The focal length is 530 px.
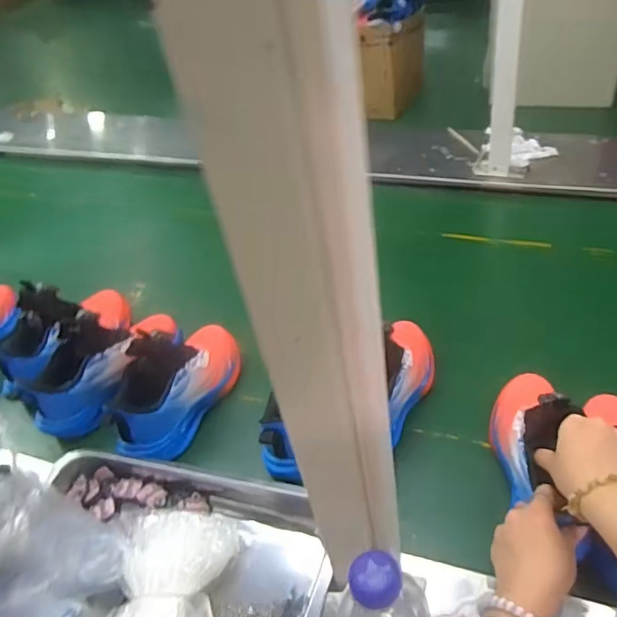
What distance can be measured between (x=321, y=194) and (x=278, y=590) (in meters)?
0.441

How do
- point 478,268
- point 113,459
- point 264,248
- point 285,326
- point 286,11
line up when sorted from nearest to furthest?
1. point 286,11
2. point 264,248
3. point 285,326
4. point 113,459
5. point 478,268

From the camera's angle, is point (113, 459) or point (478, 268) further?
point (478, 268)

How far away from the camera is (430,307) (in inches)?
45.58

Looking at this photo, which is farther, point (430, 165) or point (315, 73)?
point (430, 165)

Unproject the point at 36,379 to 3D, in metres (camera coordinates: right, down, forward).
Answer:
(-0.347, 0.097, 0.739)

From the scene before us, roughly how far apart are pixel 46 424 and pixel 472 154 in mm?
954

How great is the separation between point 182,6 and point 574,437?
436mm

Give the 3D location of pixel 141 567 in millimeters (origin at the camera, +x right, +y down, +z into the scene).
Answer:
(-158, 249, 509)

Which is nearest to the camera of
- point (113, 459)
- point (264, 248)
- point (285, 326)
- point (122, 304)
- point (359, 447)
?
point (264, 248)

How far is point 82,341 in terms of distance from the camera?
2.412 feet

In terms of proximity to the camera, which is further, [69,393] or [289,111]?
[69,393]

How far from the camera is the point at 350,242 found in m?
0.238

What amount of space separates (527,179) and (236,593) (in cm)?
95.9

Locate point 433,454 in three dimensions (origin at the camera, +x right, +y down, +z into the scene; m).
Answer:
(0.213, 0.248, 0.861)

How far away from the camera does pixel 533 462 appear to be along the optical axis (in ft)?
1.658

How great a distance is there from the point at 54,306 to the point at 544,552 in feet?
2.410

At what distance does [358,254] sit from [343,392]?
0.274ft

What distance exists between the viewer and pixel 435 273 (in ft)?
3.768

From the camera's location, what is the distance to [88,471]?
25.18 inches

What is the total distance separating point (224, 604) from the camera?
514 mm

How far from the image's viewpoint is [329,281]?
246 mm

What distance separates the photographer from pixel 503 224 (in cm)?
109.5
